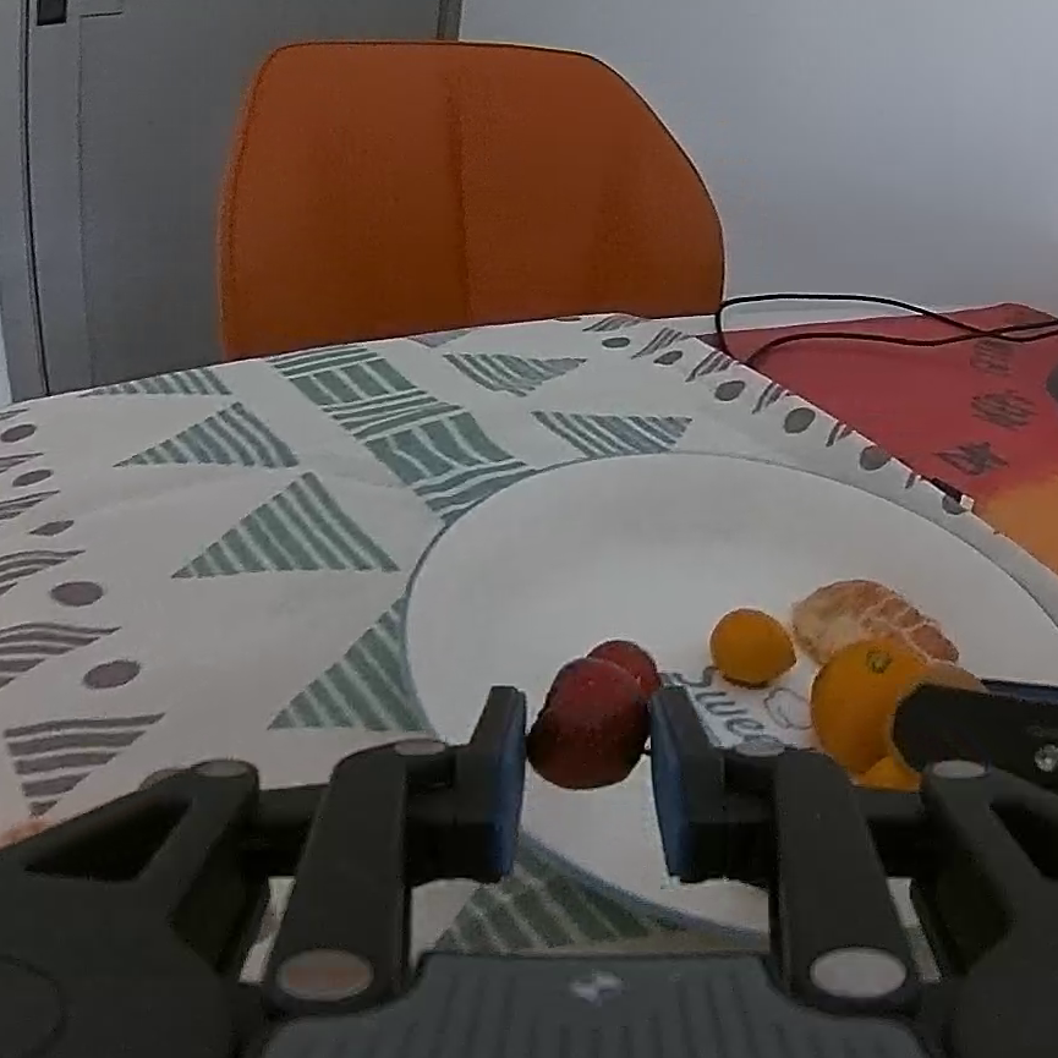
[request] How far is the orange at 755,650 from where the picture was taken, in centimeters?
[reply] Estimated at 27.4 centimeters.
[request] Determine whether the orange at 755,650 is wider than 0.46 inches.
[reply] yes
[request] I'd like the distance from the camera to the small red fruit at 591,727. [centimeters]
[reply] It's 13.7 centimeters away.
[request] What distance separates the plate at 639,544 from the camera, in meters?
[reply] The depth is 0.314 meters.
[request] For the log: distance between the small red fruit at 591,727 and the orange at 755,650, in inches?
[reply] ~5.8 inches
